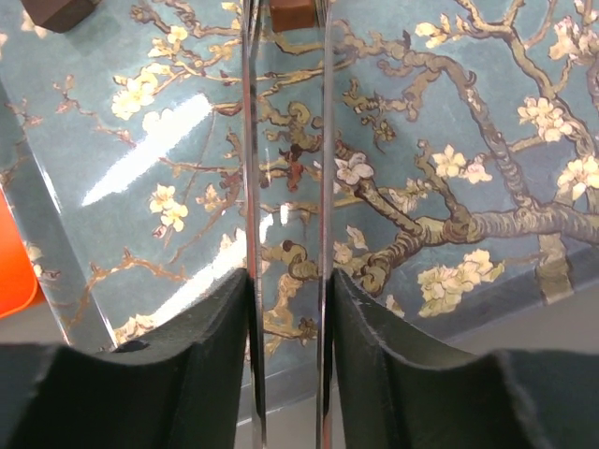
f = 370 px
In the camera image, if the gripper moves a little to the left, is it moving away from or toward the orange lid?
A. away from
B. toward
B.
Is the claim 'the orange lid is not on the left side of the photo' correct?
A. yes
B. no
B.
Which is nearer to bumping into the bottom border of the picture: the brown block at [290, 14] or the orange lid?
A. the orange lid
B. the brown block
A.
